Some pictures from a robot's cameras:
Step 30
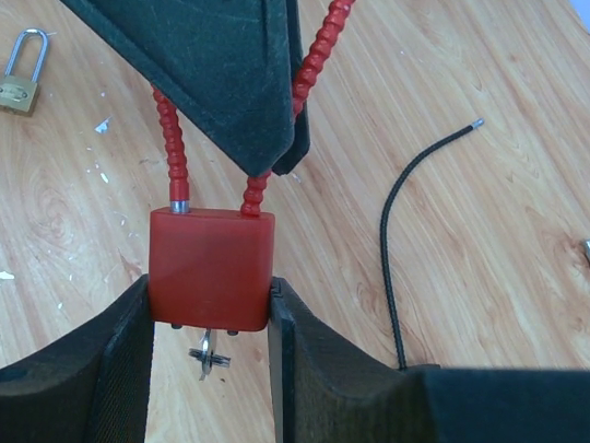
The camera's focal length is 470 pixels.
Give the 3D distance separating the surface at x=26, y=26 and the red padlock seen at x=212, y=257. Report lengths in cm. About 34.9 cm.
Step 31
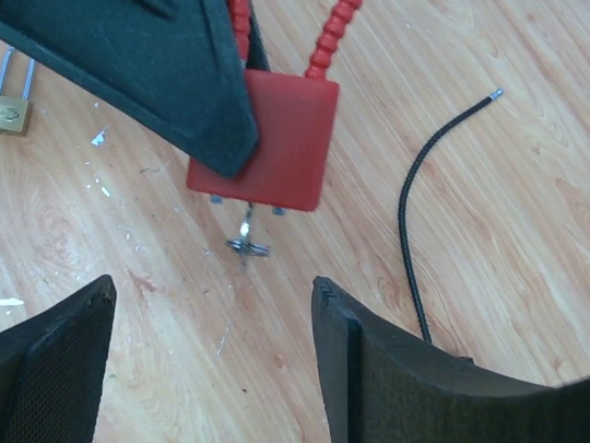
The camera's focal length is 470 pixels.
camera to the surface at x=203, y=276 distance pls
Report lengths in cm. About 33.7 cm.
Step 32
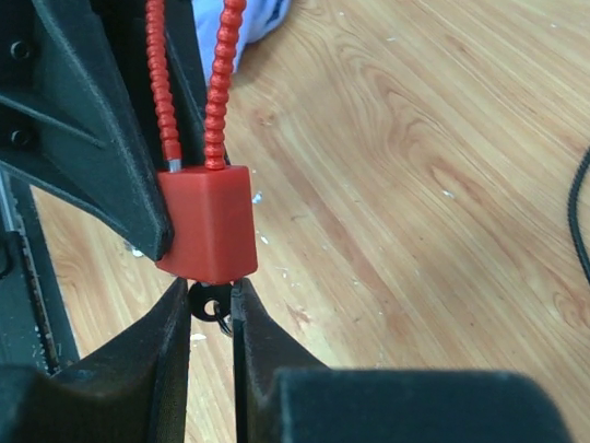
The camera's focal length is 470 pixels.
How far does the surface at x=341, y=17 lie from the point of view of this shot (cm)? About 47.7 cm.
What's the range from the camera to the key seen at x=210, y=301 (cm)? About 14.6 cm.
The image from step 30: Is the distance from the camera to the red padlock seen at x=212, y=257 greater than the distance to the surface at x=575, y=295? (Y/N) N.
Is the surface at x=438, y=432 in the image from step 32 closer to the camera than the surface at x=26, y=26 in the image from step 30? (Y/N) Y.
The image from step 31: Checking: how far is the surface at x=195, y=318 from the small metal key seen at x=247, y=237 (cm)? About 7.0 cm.
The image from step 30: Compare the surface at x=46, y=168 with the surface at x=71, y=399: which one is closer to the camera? The surface at x=71, y=399.
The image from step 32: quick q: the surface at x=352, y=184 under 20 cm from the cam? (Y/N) N.
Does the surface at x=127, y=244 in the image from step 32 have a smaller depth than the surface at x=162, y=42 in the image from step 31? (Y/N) N.
